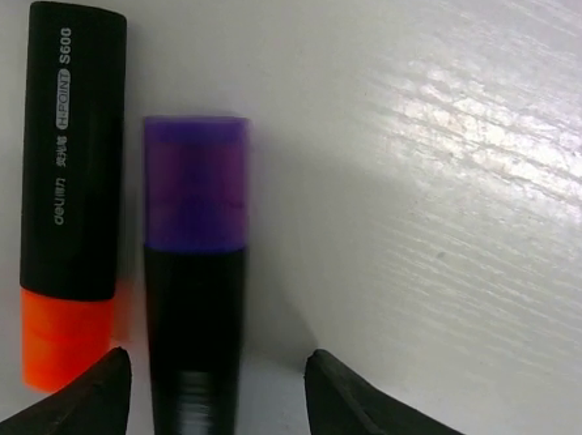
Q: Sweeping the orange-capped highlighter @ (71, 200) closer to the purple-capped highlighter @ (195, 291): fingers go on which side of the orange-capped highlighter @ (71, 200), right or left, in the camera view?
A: left
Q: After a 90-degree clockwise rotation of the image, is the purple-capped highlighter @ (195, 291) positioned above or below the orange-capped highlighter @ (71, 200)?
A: below
